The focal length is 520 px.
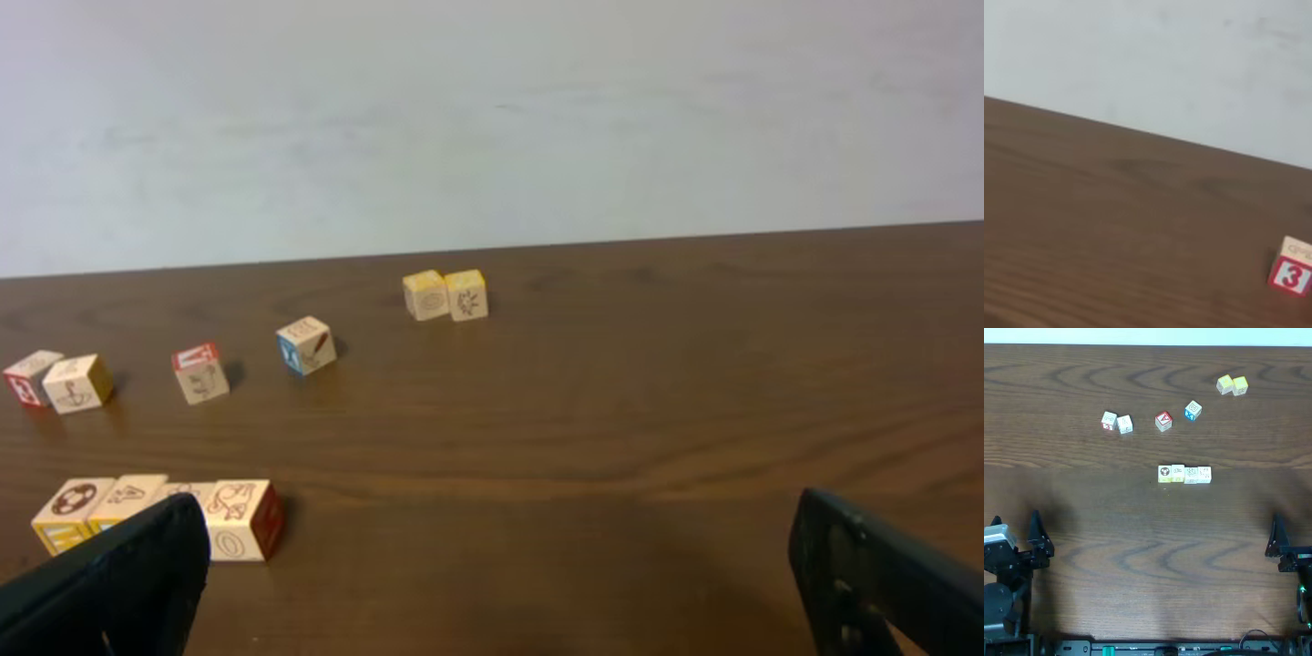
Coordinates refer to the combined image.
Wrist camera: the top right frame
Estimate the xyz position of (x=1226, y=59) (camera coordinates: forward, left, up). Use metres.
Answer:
(0.581, -0.084, 0.112)

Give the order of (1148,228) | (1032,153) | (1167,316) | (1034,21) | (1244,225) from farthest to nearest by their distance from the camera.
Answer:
1. (1034,21)
2. (1032,153)
3. (1244,225)
4. (1148,228)
5. (1167,316)

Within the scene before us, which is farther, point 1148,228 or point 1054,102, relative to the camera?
point 1054,102

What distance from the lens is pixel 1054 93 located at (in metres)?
0.609

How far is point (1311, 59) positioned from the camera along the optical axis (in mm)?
576

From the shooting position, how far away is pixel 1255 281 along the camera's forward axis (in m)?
0.411

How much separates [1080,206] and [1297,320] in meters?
0.198

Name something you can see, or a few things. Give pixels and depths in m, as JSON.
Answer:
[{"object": "white wall", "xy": [1228, 26], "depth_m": 0.566}]

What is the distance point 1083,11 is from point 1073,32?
25mm

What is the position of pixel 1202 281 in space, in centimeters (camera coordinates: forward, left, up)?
(39.6, -4.1, -9.0)

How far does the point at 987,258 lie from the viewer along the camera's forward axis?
36.1cm

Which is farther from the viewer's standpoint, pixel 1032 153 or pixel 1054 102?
pixel 1054 102

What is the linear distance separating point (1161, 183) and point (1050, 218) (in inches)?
5.37

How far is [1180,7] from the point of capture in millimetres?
561

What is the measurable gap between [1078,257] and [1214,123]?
28.5 centimetres

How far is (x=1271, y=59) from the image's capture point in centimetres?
57.9

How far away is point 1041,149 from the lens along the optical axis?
530 millimetres

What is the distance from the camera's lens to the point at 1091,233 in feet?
1.372
